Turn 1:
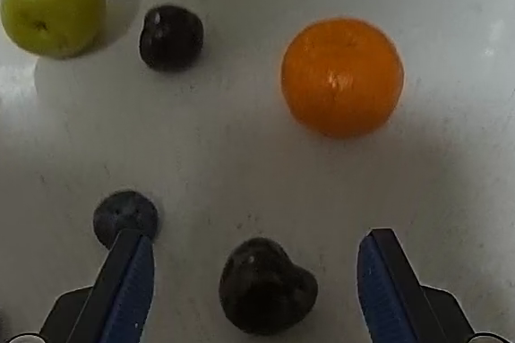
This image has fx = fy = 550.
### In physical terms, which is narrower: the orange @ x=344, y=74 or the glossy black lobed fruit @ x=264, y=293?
The glossy black lobed fruit.

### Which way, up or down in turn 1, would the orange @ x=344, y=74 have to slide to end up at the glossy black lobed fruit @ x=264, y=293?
Down.

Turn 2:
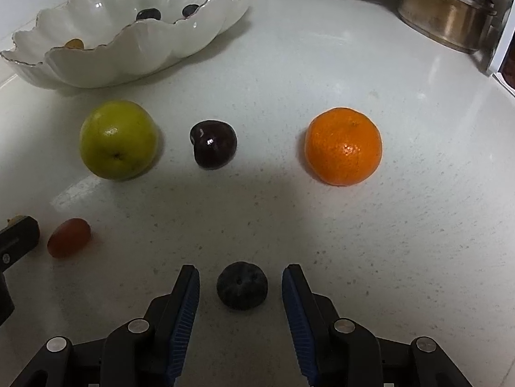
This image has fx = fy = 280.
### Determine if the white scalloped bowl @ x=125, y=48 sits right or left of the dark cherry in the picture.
Left.

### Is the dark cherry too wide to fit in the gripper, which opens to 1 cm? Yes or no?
Yes.

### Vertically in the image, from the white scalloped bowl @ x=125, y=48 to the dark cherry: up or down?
Down.

